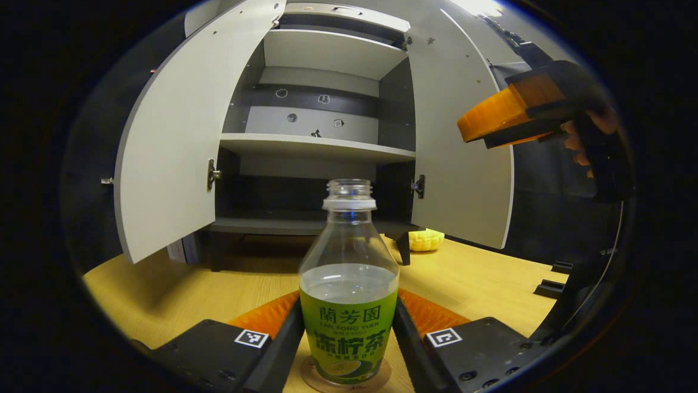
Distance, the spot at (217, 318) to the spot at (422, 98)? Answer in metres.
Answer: 0.700m.
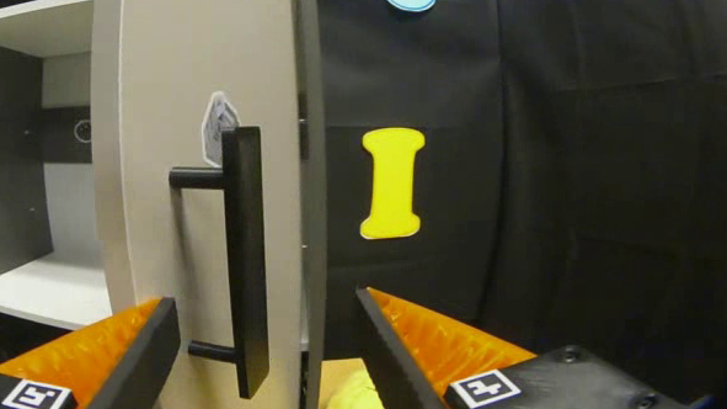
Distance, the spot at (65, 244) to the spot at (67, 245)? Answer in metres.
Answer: 0.004m.
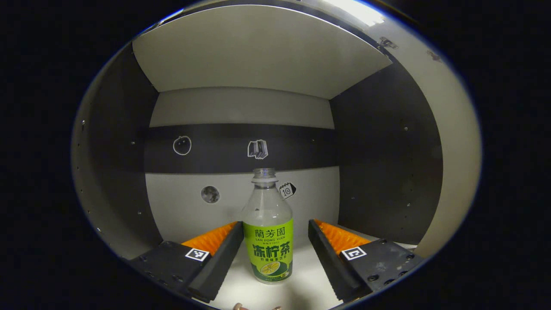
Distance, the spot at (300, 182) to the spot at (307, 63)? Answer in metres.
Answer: 0.296m.
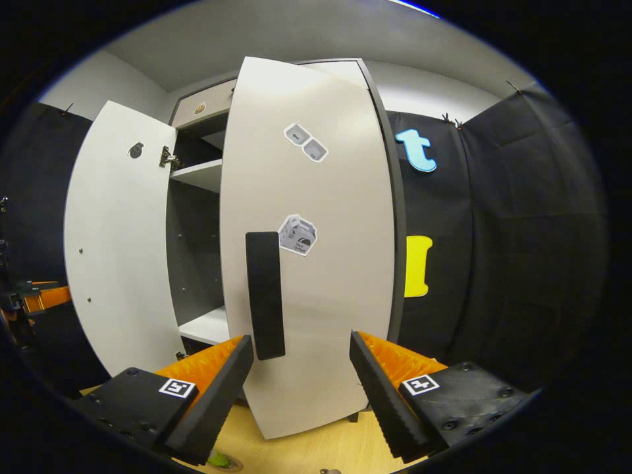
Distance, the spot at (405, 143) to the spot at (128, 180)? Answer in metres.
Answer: 1.138m.
